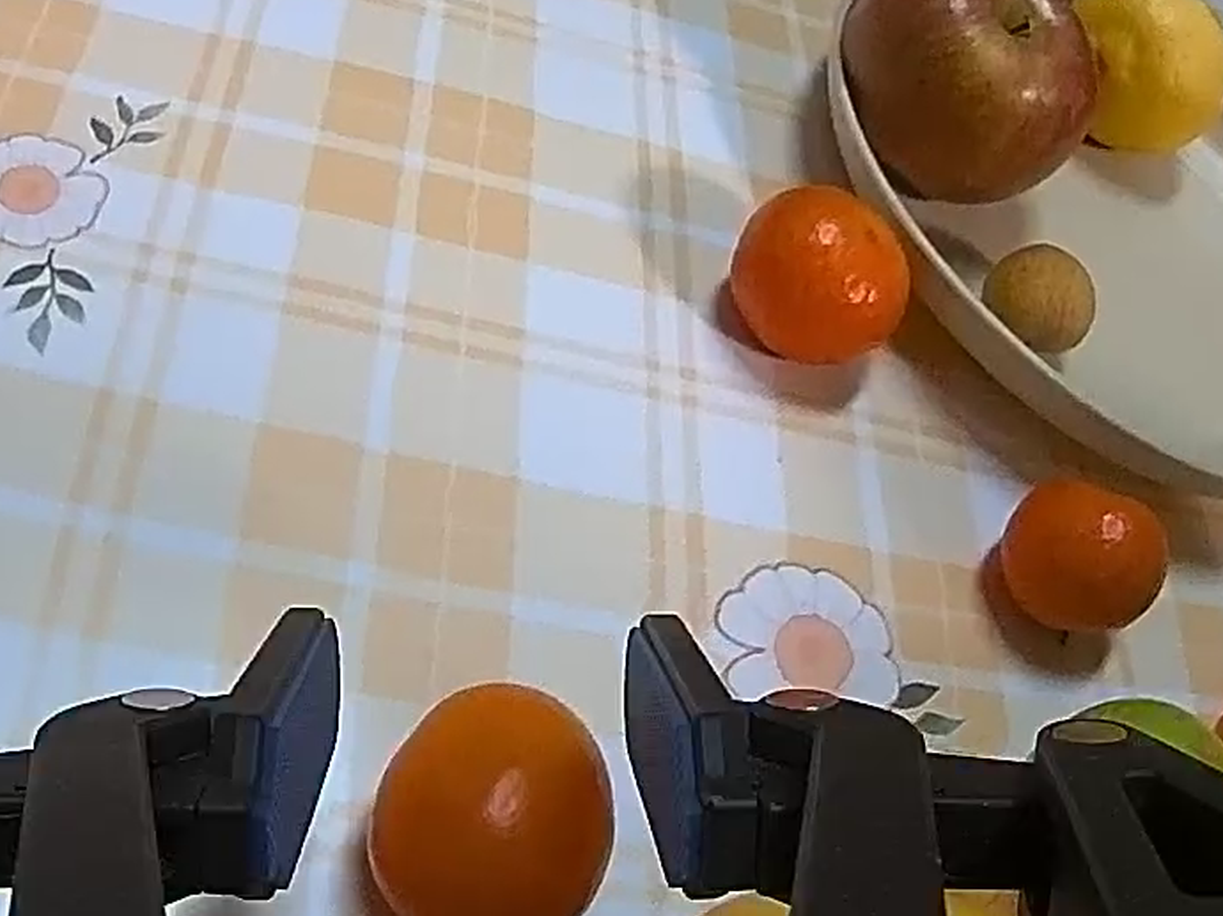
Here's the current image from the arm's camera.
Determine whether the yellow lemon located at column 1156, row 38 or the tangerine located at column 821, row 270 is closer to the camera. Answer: the tangerine
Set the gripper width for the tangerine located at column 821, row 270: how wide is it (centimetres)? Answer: 3.8 cm
